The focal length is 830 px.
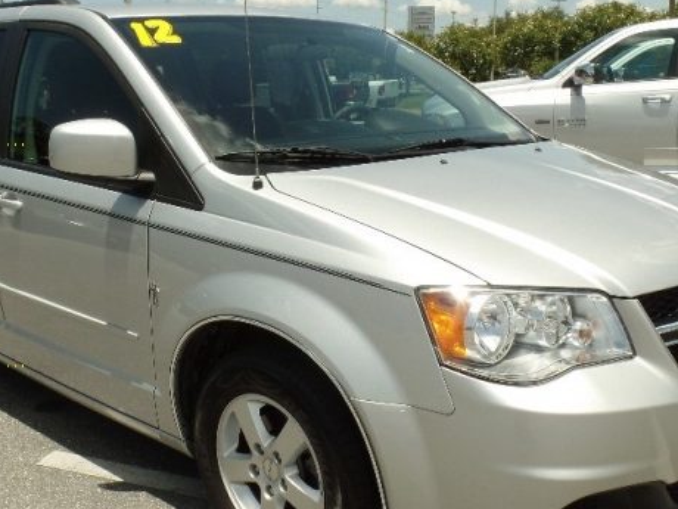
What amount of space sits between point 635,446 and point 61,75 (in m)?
2.50

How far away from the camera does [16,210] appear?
3.32 metres

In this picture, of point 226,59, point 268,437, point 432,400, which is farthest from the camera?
point 226,59

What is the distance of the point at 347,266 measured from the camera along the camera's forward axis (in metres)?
2.21

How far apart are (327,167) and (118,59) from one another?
2.97ft

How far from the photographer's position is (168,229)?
2677 millimetres

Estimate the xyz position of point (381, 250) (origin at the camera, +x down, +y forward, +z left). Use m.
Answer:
(-0.01, 2.17, -0.11)

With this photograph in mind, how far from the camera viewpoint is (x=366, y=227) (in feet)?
7.39

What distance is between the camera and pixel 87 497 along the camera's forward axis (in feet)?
10.4

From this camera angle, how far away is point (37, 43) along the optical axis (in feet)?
11.2

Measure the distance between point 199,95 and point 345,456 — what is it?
1392 mm

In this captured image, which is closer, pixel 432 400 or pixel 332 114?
pixel 432 400

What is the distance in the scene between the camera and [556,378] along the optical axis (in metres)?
2.03

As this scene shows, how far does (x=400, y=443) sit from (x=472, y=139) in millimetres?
1522

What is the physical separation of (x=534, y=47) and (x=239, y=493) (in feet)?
183

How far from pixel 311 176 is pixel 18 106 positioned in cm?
157

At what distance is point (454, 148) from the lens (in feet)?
10.2

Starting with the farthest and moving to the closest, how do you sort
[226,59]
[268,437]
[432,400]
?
1. [226,59]
2. [268,437]
3. [432,400]

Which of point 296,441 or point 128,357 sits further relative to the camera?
point 128,357

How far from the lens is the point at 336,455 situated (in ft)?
7.39

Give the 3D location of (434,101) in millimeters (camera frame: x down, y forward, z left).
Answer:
(-651, 3567, -402)

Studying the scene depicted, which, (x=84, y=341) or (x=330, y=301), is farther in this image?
(x=84, y=341)

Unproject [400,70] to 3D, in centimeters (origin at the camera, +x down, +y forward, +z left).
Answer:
(-82, 372, -27)
